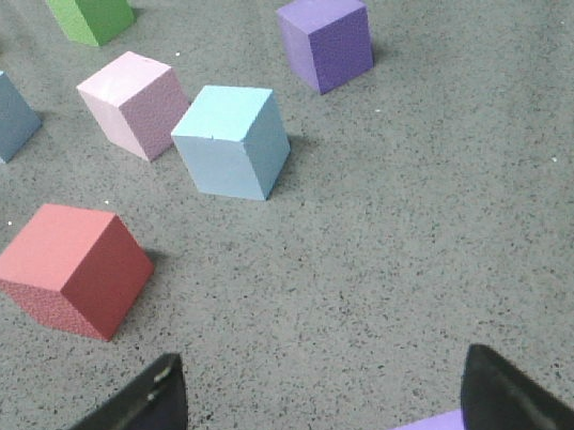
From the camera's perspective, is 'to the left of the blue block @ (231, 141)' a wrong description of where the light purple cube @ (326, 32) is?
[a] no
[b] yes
[b]
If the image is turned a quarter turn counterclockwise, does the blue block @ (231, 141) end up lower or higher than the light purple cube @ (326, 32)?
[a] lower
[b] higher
[a]
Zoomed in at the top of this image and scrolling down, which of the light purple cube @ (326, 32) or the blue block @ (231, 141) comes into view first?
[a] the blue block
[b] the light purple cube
[b]
